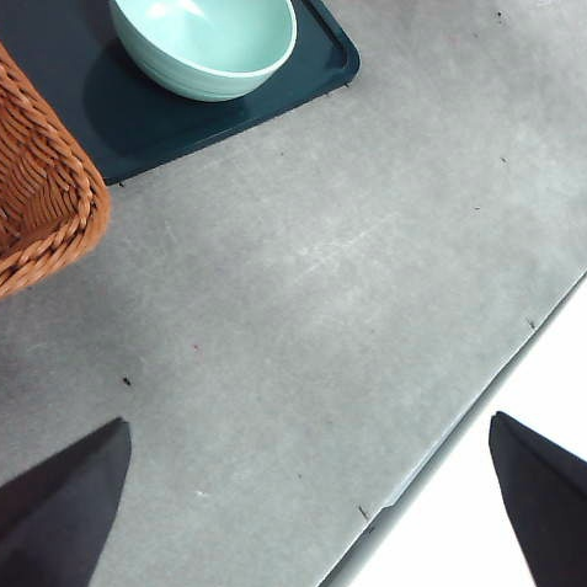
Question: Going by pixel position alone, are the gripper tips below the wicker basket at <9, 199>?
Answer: yes

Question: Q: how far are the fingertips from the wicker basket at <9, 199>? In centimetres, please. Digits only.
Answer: 24.7

